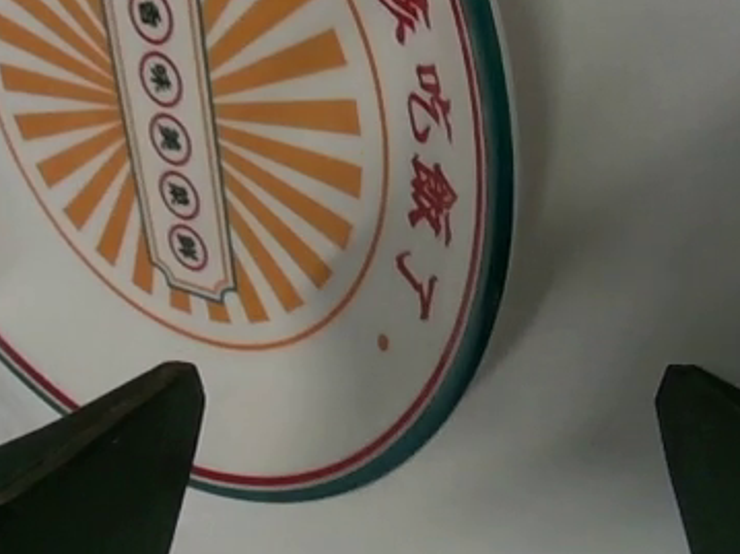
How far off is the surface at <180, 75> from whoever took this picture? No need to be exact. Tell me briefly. It's about 180 millimetres away.
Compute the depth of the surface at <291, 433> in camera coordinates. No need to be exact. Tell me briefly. It's about 212 millimetres away.
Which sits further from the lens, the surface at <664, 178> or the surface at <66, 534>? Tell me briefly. The surface at <664, 178> is the more distant one.
